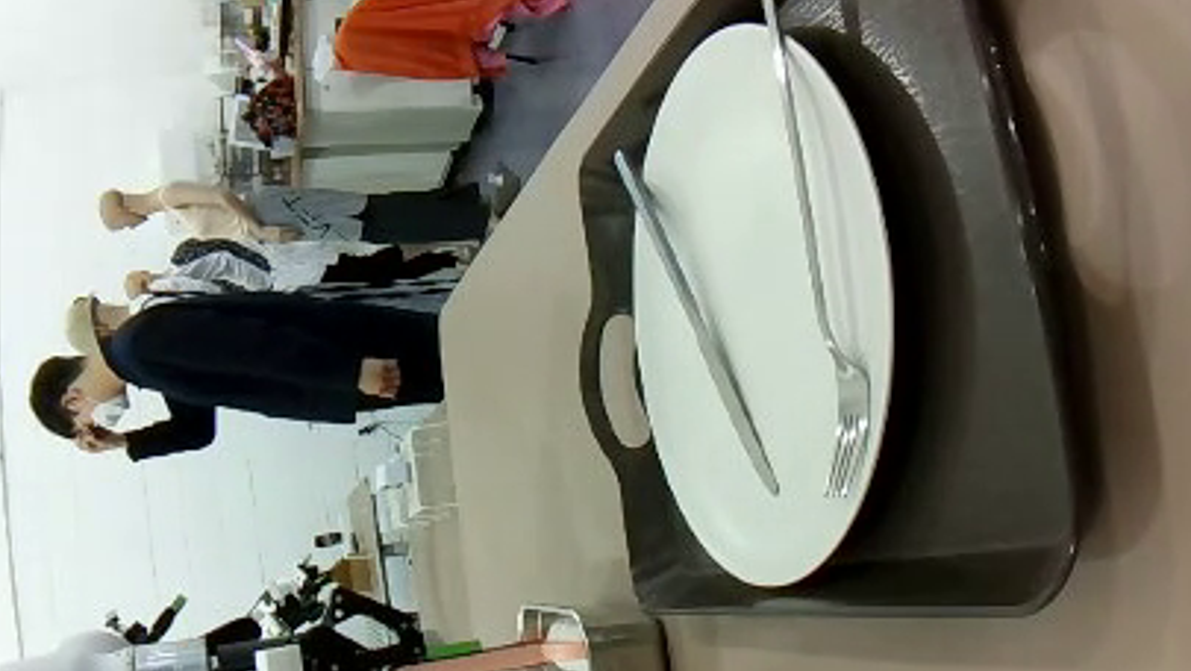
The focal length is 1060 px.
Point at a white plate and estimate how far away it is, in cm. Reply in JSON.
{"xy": [719, 169], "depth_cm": 51.1}
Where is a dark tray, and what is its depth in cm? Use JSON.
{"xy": [966, 525], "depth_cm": 37.6}
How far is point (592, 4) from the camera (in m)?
3.064
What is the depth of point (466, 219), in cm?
399.3
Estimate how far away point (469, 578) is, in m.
1.290
